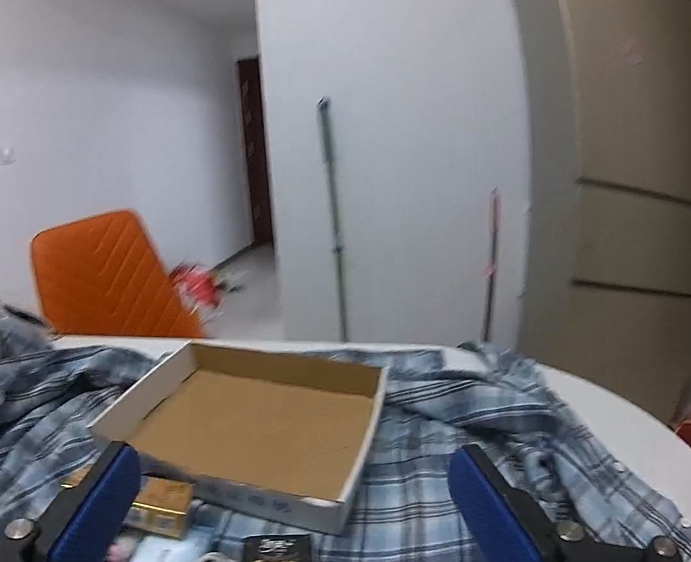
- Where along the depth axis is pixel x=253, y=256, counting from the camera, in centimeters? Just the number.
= 400.7
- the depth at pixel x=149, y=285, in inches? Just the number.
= 39.4
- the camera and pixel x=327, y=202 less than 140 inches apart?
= Yes
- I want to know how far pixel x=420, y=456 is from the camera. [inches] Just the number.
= 12.7
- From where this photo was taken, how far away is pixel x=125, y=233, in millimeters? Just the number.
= 965
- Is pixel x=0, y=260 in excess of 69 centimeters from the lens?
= Yes
